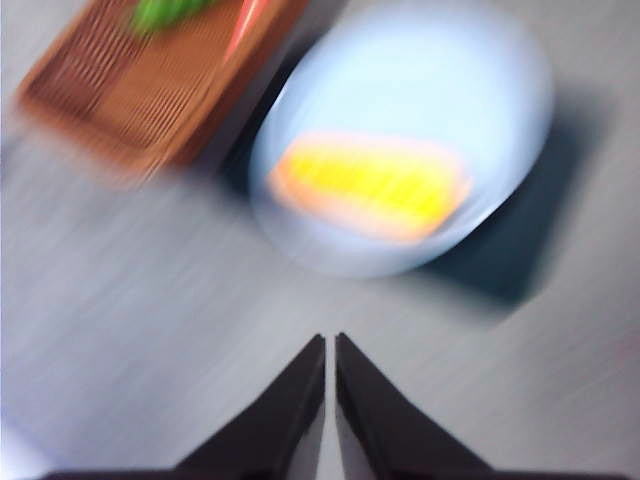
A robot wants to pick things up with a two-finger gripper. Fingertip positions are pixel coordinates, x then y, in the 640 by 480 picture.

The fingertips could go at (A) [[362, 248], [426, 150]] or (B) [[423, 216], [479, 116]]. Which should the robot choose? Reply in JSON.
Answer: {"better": "A", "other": "too_narrow"}

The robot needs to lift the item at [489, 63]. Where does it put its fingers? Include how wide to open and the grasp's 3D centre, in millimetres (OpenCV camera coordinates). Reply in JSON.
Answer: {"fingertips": [[330, 234], [375, 147]], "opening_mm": 78, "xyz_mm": [19, -37, 342]}

